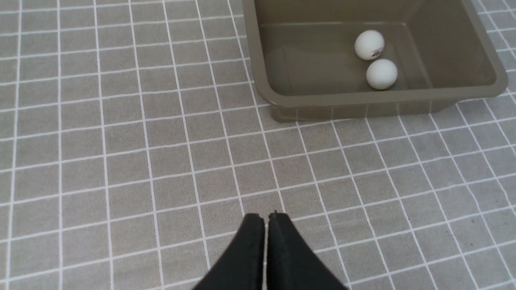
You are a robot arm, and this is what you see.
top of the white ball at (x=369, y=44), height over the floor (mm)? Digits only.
37

